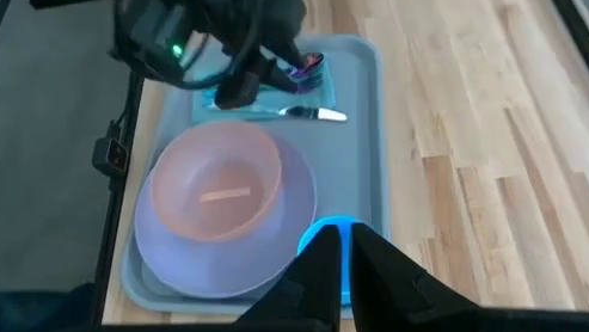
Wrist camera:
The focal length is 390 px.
Camera distance of the surface at (335, 168) (inches)?
Answer: 21.8
Depth to the surface at (384, 296), please. [inches]
Answer: 2.6
Which one's nearer, the surface at (390, 137) or the surface at (235, 2)?
Answer: surface at (235, 2)
the depth at the surface at (543, 40) (inches)?
Answer: 24.1
Work out whether the surface at (104, 44) or the surface at (194, 100) is the more distant one.
Answer: surface at (104, 44)
